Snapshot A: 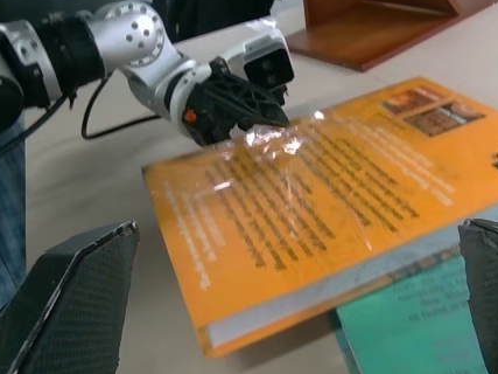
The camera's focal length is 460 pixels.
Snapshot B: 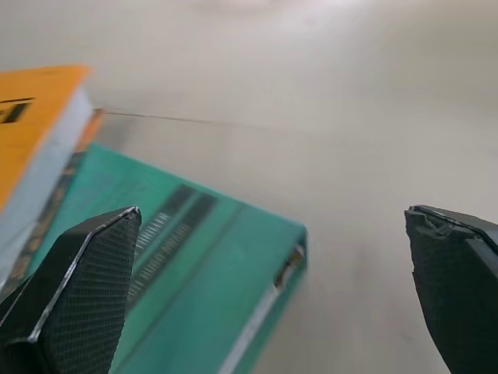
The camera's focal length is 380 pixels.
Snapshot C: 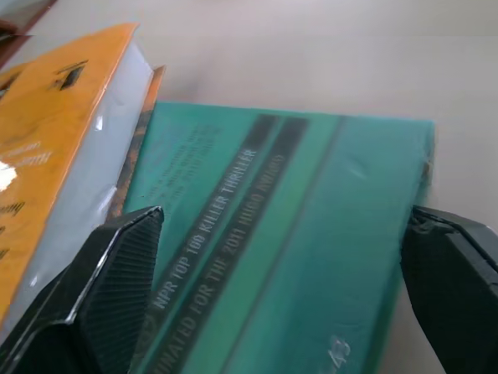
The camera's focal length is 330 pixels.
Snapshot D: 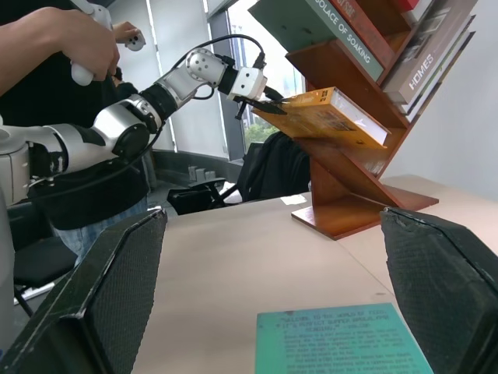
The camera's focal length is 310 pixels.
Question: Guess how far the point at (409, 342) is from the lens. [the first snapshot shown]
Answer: It's 0.208 meters away.

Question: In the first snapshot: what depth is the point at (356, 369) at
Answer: Looks like 0.234 meters.

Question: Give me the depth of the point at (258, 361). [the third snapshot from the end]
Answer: The camera is 0.138 meters from the point at (258, 361).

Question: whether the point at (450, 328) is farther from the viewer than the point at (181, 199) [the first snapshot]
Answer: No.

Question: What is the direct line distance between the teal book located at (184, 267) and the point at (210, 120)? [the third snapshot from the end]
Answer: roughly 0.120 meters

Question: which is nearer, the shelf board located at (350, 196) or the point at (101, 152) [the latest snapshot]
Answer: Looks like the point at (101, 152).

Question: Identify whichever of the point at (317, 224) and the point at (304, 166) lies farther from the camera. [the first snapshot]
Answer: The more distant is the point at (304, 166).

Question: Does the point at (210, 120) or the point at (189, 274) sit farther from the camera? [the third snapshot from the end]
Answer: Probably the point at (210, 120).

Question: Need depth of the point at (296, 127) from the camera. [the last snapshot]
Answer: Depth: 0.574 meters.

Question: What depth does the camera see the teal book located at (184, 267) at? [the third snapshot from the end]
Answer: Roughly 0.147 meters from the viewpoint.

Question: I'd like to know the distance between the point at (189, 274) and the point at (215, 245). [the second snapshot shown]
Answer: ~0.016 meters

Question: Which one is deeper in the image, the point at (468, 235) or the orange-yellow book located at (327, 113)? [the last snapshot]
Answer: The orange-yellow book located at (327, 113) is further.

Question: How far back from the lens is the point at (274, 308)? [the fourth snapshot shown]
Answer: Close to 0.410 meters.

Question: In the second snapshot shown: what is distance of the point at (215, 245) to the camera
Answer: Looks like 0.153 meters.

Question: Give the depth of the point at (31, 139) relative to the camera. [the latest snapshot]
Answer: 0.347 meters.

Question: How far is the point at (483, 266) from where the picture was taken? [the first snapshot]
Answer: It's about 0.090 meters away.

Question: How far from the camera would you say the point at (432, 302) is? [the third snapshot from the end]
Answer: About 0.086 meters.

